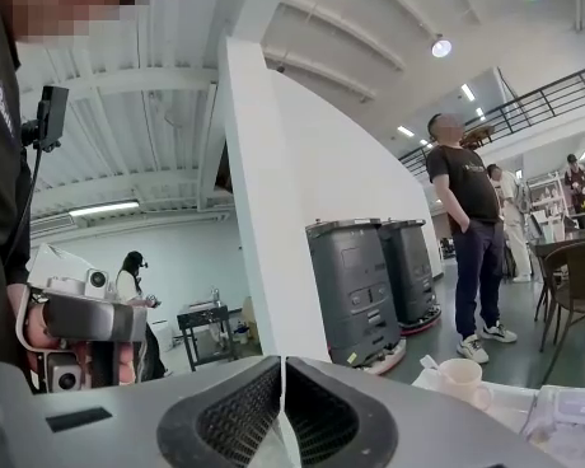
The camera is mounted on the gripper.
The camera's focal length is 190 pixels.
What depth does the camera see the spot at pixel (252, 233) at?
Answer:
The distance between the lens and the spot at pixel (252, 233) is 0.75 m.
Figure out whether the spot at pixel (438, 277) or the spot at pixel (115, 160) is nearer the camera.
Answer:
Measured from the camera, the closer of the spot at pixel (115, 160) and the spot at pixel (438, 277) is the spot at pixel (115, 160).
Between the spot at pixel (415, 192) and the spot at pixel (230, 332), which is further from where the shot was taken?
Answer:
Between the spot at pixel (230, 332) and the spot at pixel (415, 192), the more distant from the lens is the spot at pixel (415, 192).
which is deeper the spot at pixel (153, 126) or the spot at pixel (234, 272)
Answer:
In terms of distance to the camera, between the spot at pixel (153, 126) and the spot at pixel (234, 272) the larger belongs to the spot at pixel (234, 272).
What is the true 3D distance from the spot at pixel (153, 126) to the spot at pixel (252, 233)?
Answer:
The real-world distance between the spot at pixel (153, 126) and the spot at pixel (252, 233) is approximately 2.08 m.
I'd like to know the distance between the spot at pixel (415, 192) and the spot at pixel (438, 277).
Answer:
The estimated distance from the spot at pixel (438, 277) to the spot at pixel (415, 192) is 1.75 m.
